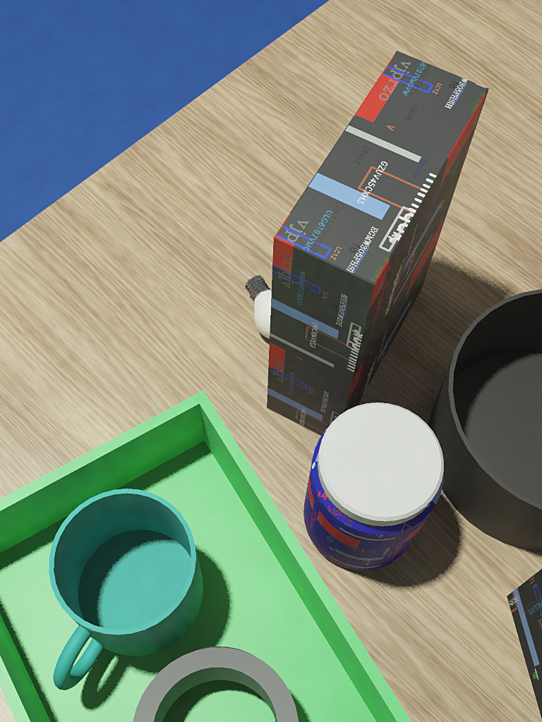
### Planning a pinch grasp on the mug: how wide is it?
approx. 99 mm

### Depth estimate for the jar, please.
approx. 546 mm

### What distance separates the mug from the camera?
approx. 635 mm

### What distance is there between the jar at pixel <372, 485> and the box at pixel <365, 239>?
approx. 154 mm

